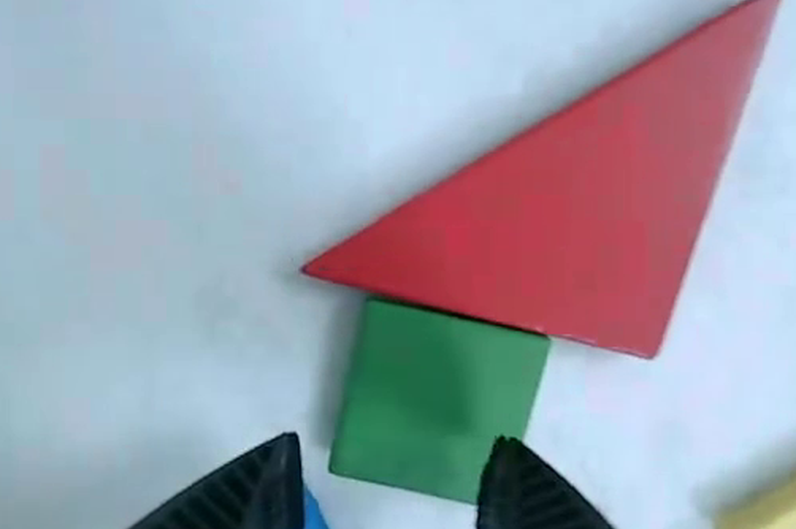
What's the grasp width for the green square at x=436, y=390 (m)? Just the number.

0.038

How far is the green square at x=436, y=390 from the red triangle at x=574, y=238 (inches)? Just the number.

1.6

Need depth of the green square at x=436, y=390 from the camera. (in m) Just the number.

0.149

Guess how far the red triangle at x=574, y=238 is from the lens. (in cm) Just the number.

14.2

